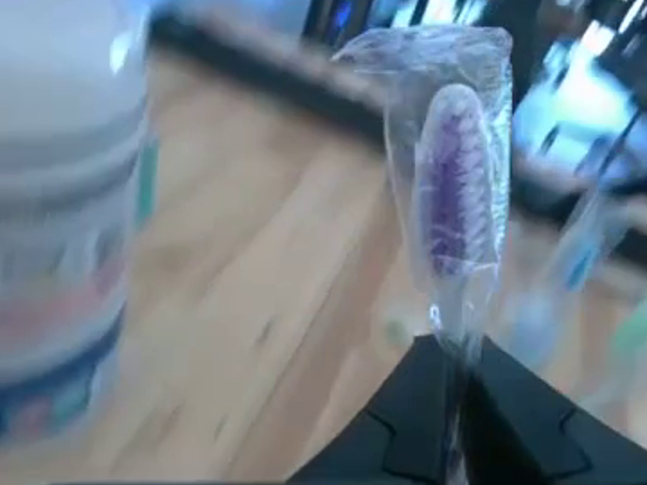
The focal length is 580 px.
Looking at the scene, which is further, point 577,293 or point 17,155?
point 577,293

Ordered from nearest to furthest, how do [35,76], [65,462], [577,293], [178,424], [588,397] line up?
[35,76]
[65,462]
[178,424]
[588,397]
[577,293]

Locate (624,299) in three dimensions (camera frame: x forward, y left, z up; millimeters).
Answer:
(561, -309, -58)

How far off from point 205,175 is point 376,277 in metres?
0.178

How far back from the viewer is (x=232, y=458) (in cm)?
33.2

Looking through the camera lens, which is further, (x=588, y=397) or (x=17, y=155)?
(x=588, y=397)

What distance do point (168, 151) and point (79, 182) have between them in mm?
344

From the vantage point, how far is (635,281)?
59.5cm

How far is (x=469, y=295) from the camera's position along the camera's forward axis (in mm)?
93

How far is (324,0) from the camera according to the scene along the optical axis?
2314 mm

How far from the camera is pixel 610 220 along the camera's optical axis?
0.644 metres

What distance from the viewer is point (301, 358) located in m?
0.400

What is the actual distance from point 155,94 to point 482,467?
0.595m

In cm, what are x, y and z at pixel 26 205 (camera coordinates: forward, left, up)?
(21.0, 9.9, 1.2)

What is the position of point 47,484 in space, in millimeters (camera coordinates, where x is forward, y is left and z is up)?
(301, 133, -118)

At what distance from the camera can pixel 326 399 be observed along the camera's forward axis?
0.378 meters

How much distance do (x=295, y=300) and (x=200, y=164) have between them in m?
0.178

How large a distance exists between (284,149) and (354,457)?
0.554 m

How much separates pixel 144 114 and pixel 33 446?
180mm

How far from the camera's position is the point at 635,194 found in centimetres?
58.5

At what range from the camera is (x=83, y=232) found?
234 millimetres

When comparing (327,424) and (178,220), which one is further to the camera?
(178,220)

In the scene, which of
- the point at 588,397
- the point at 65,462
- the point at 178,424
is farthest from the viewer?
the point at 588,397
